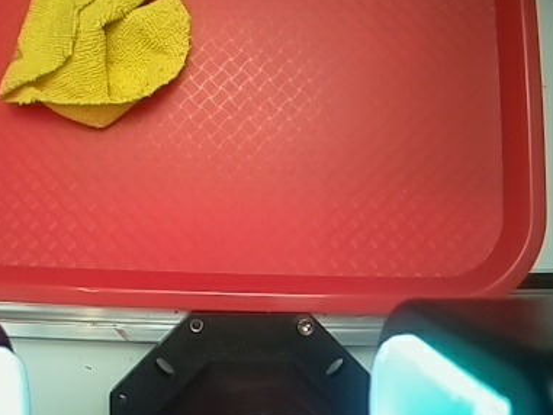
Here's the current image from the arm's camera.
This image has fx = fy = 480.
Q1. How much distance lies between the spot at pixel x=389, y=267 and the tray located at x=320, y=111, point to point?
A1. 3.8 in

Q2. How far back from the lens is the yellow cloth located at x=99, y=37?
A2. 9.4 in

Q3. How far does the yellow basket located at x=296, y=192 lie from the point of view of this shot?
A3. I can't find the yellow basket in this picture.

